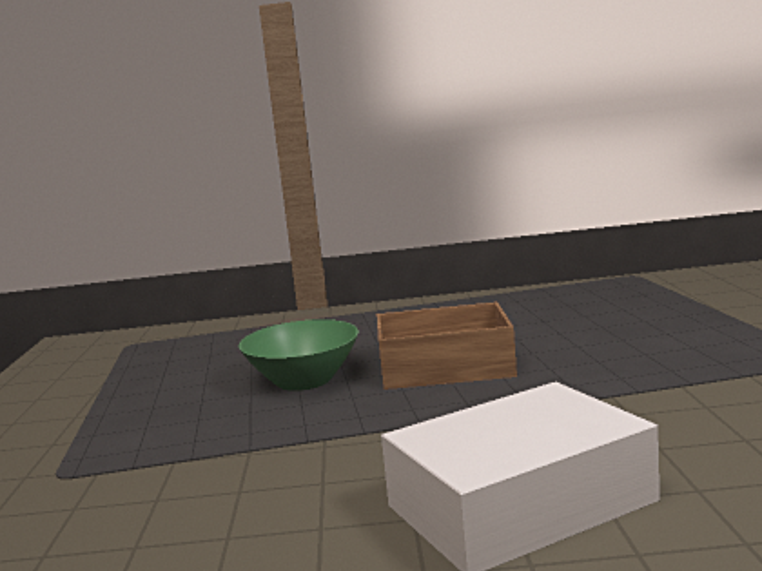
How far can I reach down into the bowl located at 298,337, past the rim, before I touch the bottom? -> 3.7 centimetres
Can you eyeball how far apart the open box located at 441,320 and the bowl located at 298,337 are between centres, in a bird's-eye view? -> 13.1 centimetres
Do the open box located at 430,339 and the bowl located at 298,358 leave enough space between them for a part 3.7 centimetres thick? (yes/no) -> no
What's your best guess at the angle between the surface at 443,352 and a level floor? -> 90°
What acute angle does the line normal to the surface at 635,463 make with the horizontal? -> 0°
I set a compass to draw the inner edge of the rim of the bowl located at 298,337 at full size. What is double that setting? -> 10.8 centimetres
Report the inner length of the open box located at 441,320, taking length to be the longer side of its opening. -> 11.0 centimetres
